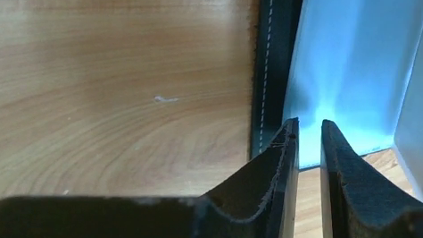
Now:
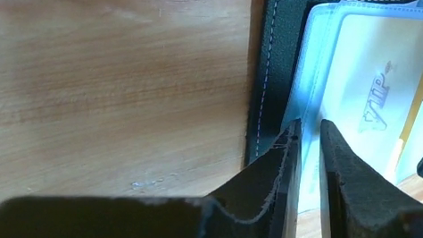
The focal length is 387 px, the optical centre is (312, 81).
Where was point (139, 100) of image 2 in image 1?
[163, 6]
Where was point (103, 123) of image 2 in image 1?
[127, 24]
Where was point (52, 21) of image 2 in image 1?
out of view
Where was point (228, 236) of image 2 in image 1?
on the gripper
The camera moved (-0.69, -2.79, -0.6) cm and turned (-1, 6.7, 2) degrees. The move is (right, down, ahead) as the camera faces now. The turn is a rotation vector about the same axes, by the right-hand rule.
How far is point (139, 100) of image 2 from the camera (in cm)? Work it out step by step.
In image 1: (163, 6)
Lens distortion: small
Without the rotation = (163, 6) rotated by (1, -6.7, -2) degrees = (105, 1)
Parallax in y = 1 − 100 = -99 px
Pixels from centre = 1 − 81 = -80 px
Depth = (focal length × move down − pixels from centre × move ahead) / parallax = (387 × (-2.79) − (-80) × (-0.6)) / (-99) = (-1079.73 − 48) / (-99) = -1127.73 / (-99) = 11.4 cm
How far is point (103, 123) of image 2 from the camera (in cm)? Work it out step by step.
In image 1: (127, 24)
Lens distortion: small
Without the rotation = (127, 24) rotated by (1, -6.7, -2) degrees = (65, 21)
Parallax in y = 21 − 123 = -102 px
Pixels from centre = 21 − 81 = -60 px
Depth = (focal length × move down − pixels from centre × move ahead) / parallax = (387 × (-2.79) − (-60) × (-0.6)) / (-102) = (-1079.73 − 36) / (-102) = -1115.73 / (-102) = 10.9 cm
